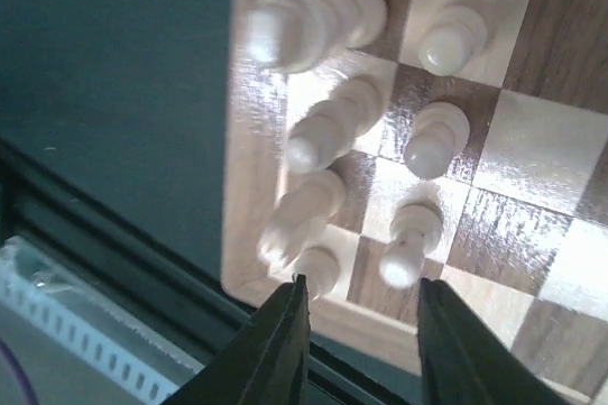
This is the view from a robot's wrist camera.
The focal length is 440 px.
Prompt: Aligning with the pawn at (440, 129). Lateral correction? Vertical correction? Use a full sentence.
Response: Aligning the claw with the pawn at (440, 129) in the end effector's frame takes 19 millimetres to the right and 28 millimetres up.

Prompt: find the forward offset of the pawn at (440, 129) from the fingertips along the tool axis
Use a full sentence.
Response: Looking down the gripper's axis, the fingertips are behind the pawn at (440, 129) by 31 millimetres.

